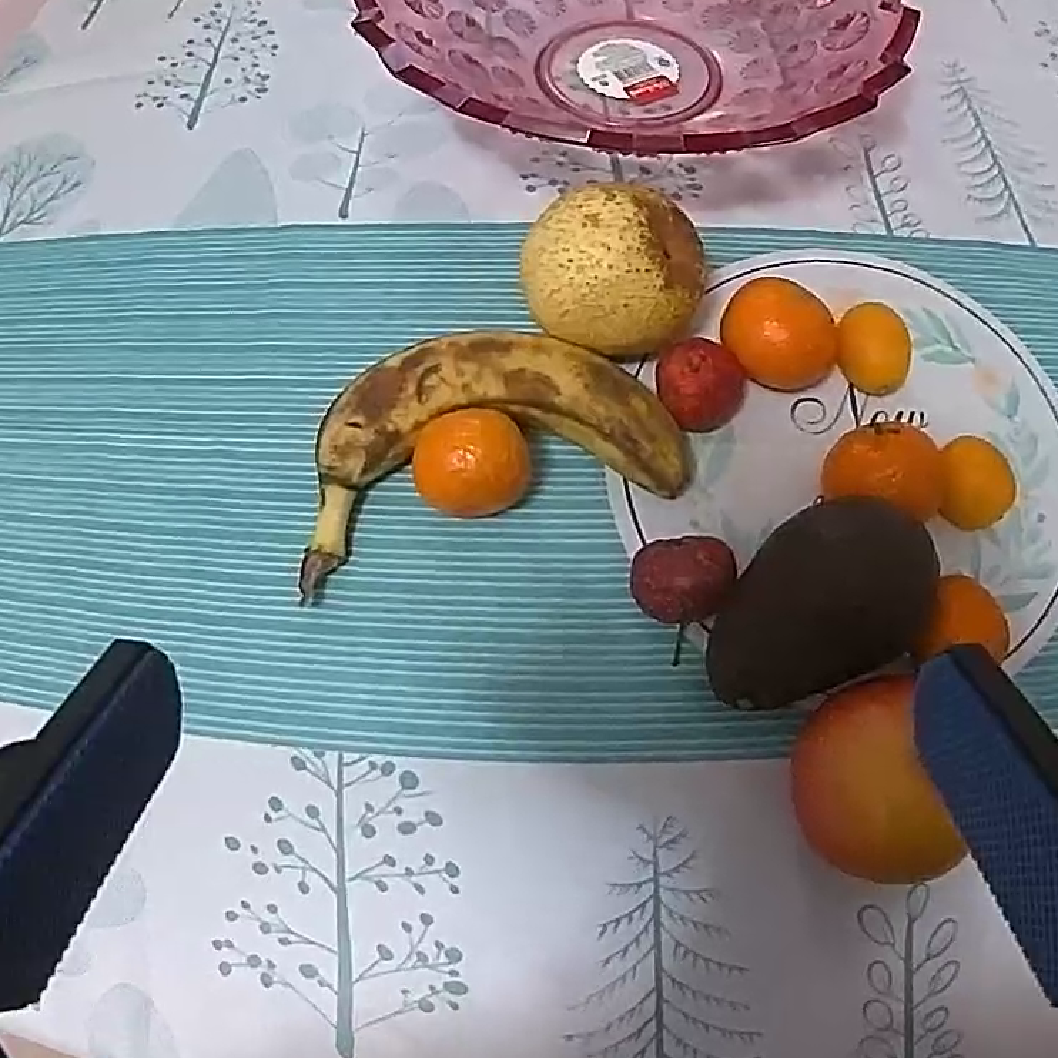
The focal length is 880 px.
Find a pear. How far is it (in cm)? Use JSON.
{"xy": [610, 288], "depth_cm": 30.1}
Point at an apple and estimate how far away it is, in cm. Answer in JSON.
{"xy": [871, 784], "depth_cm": 21.4}
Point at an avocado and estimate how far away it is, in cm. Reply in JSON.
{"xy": [824, 599], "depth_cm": 24.9}
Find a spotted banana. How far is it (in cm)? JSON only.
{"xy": [501, 399], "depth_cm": 31.6}
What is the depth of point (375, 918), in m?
0.244
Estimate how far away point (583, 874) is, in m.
0.251
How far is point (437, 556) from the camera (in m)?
0.310
